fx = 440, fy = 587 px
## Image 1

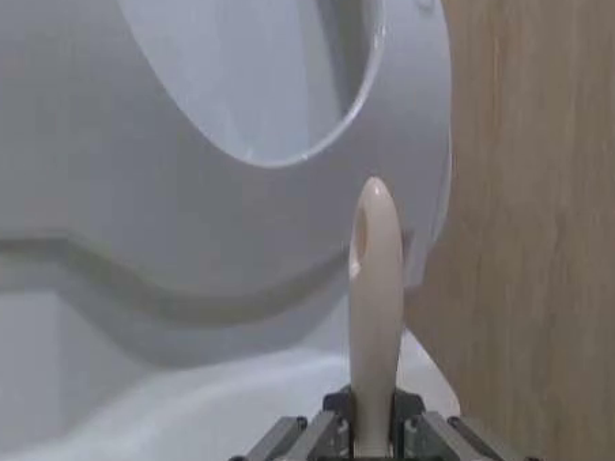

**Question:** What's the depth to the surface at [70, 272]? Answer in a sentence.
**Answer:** Seen from the camera, the surface at [70, 272] lies at a depth of 0.256 m.

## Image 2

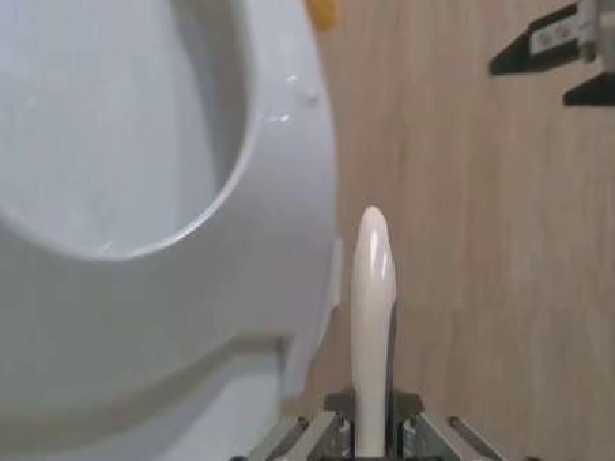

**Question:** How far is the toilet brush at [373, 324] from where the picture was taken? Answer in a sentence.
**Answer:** From the look of it, the toilet brush at [373, 324] is 0.170 m from the camera.

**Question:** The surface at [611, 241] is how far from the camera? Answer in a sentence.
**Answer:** The camera sees the surface at [611, 241] at a depth of 0.490 m.

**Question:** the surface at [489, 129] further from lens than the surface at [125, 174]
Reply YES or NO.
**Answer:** YES

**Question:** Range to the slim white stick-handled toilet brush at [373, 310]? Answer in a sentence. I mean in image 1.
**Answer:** The slim white stick-handled toilet brush at [373, 310] appears at a camera distance of 0.168 m.

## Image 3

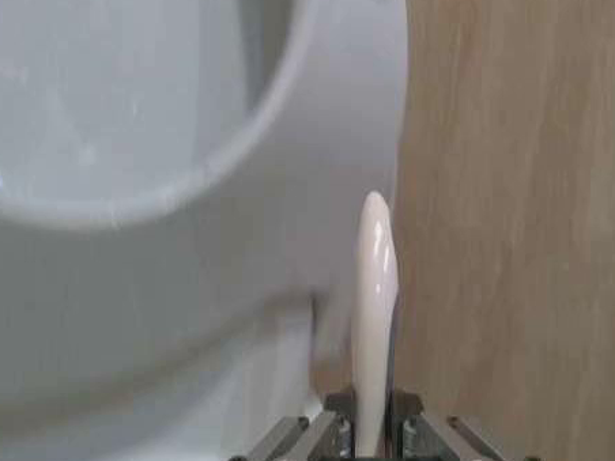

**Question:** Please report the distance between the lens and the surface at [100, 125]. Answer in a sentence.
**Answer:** Looking through the camera, the surface at [100, 125] is about 0.246 m away.

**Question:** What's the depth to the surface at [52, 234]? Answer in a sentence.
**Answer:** From the look of it, the surface at [52, 234] is 0.170 m from the camera.

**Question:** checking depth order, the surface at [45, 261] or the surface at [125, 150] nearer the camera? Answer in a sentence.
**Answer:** Between the surface at [45, 261] and the surface at [125, 150], the lens is nearest to the surface at [45, 261].

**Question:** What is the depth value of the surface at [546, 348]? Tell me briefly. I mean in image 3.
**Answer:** The depth of the surface at [546, 348] is 0.501 m.

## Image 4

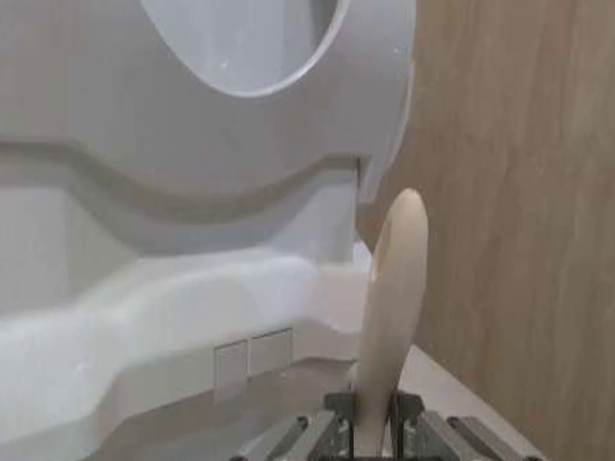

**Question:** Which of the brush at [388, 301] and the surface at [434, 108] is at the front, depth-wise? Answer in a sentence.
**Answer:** Of the two, the brush at [388, 301] and the surface at [434, 108], the one nearest the camera is the brush at [388, 301].

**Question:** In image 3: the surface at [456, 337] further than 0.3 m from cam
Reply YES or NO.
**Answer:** YES

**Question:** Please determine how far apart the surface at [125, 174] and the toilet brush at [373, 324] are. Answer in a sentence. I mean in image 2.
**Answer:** distance from the surface at [125, 174] to the toilet brush at [373, 324] is roughly 0.237 m

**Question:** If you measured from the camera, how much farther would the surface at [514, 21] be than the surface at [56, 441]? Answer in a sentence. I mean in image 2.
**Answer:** Behind the surface at [56, 441], at a greater camera distance, sits the surface at [514, 21], by 0.355 m.

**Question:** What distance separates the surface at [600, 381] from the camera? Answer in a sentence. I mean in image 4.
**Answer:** The range from the camera to the surface at [600, 381] is 0.572 m.

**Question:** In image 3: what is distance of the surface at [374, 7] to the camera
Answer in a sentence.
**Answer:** The z-distance from the camera to the surface at [374, 7] is 0.257 m.

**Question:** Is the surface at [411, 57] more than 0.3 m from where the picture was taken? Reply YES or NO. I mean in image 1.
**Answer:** YES

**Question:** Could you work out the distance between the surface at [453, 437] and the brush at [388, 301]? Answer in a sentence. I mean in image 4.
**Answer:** The brush at [388, 301] lies at a distance from the surface at [453, 437] of about 0.047 m.

